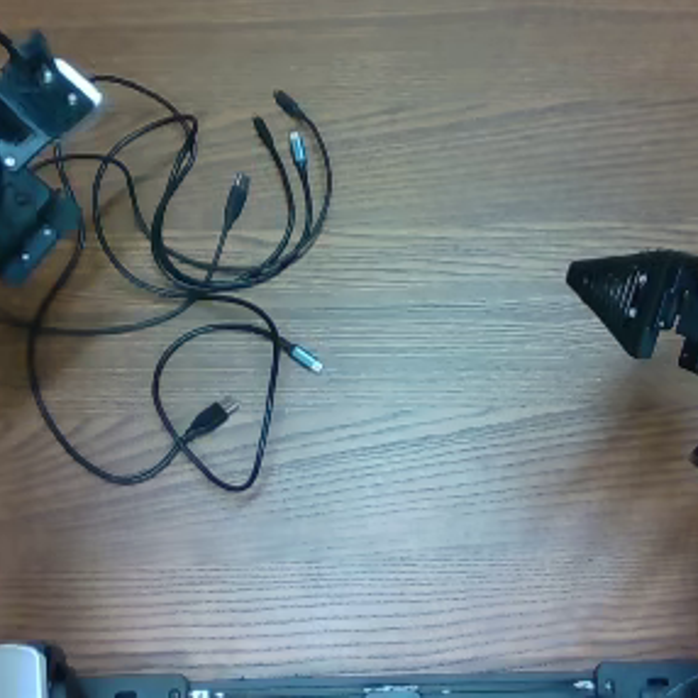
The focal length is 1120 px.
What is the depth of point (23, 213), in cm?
68.6
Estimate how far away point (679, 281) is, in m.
0.65
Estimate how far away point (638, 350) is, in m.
0.66
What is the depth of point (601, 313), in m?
0.70
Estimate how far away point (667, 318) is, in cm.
65.7
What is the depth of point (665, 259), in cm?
65.1
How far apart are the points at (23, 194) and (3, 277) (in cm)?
5.7
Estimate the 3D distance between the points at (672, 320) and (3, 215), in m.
0.41
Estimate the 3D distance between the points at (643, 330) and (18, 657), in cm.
41.6
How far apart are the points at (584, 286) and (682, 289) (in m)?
0.07
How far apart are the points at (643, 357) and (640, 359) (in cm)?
0.2
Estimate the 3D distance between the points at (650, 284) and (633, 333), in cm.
3.1
